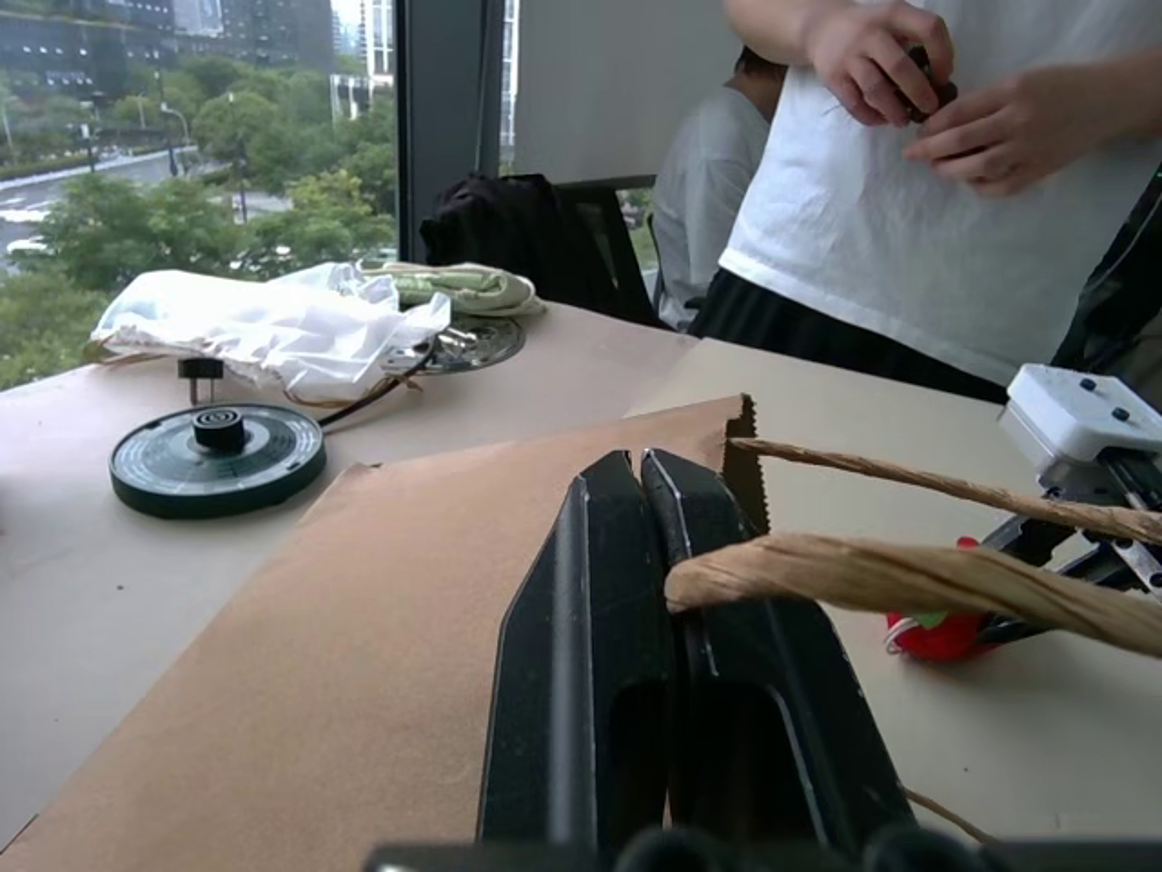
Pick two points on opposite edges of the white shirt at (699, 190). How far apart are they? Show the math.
Real span ≈ 28.6 cm
Opposite edges: (664, 280), (739, 92)
Span in the image = √((739 - 664)² + (280 - 92)²) = 202 px
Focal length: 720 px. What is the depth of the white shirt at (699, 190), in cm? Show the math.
Depth = focal length × real span / span in the image = 720 × 28.6 / 202 = 101.9 cm
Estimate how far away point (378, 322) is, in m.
0.538
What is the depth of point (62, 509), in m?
0.372
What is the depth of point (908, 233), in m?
0.671
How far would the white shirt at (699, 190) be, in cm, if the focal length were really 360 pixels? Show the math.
Depth = focal length × real span / span in the image = 360 × 28.6 / 202 = 51.0 cm
